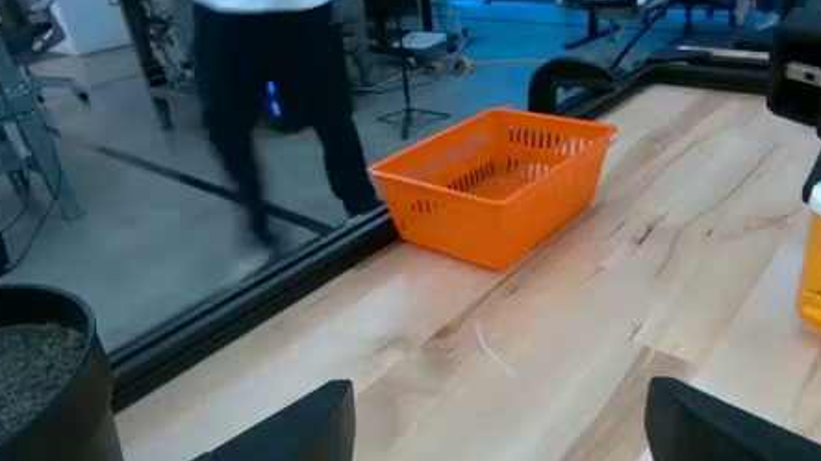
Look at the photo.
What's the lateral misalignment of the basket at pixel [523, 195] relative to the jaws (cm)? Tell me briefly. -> My estimate is 3.3 centimeters right.
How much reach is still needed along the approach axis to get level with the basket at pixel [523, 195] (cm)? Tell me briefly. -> That'd be 27.2 centimeters.
